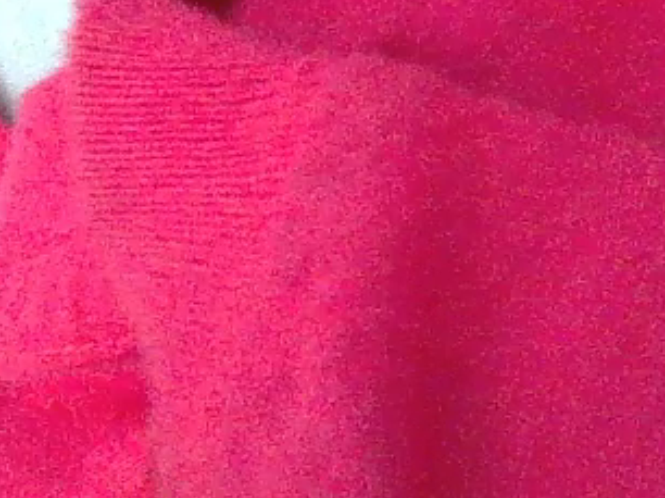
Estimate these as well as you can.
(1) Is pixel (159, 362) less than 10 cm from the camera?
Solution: yes
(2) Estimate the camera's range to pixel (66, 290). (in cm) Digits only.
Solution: 10.5
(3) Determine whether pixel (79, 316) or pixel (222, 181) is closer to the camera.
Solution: pixel (222, 181)
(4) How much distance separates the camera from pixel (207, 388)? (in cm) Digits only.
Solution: 6.1
